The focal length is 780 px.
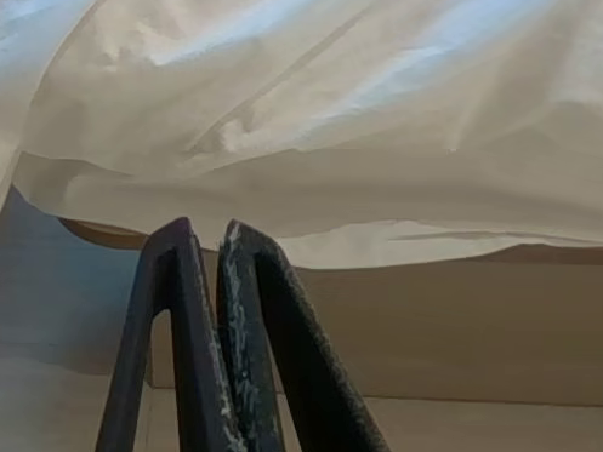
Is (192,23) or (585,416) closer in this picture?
(192,23)

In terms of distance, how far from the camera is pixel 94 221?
2.129 ft

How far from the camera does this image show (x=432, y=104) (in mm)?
531

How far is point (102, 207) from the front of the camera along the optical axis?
63.5 cm

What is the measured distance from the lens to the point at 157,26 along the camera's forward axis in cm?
49.2

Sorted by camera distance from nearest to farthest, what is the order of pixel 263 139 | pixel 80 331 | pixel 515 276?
pixel 263 139, pixel 515 276, pixel 80 331

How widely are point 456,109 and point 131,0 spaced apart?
0.22 m

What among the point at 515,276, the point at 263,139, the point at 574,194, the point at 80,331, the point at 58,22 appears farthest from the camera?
the point at 80,331

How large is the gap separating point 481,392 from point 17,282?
0.60m

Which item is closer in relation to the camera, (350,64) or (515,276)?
(350,64)

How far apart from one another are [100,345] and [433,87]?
0.58 meters

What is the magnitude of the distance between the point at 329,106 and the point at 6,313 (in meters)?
0.62

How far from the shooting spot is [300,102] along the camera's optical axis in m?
0.52

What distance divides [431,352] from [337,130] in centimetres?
41.7

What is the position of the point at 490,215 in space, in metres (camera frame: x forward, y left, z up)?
(0.658, -0.145, 0.007)

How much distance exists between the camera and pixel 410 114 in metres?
0.53

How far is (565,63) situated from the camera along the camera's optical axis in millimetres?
531

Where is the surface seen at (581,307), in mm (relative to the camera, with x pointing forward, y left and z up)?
(822, -268, -82)

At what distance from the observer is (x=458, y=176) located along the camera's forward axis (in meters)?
0.61

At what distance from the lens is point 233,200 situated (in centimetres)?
60.9

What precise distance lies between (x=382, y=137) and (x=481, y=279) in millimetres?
282

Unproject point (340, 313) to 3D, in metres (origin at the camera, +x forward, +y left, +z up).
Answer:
(0.813, -0.035, -0.090)

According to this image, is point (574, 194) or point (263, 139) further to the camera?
point (574, 194)
